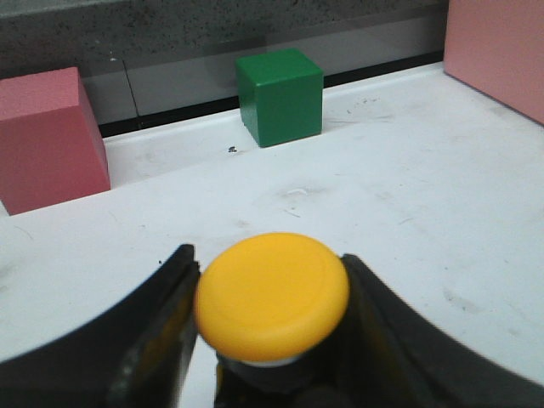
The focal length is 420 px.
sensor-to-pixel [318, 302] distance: 9.7 centimetres
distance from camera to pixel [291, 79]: 27.2 centimetres
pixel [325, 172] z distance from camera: 27.0 centimetres
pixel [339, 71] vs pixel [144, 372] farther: pixel [339, 71]
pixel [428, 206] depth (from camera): 23.9 centimetres
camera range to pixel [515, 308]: 18.5 centimetres
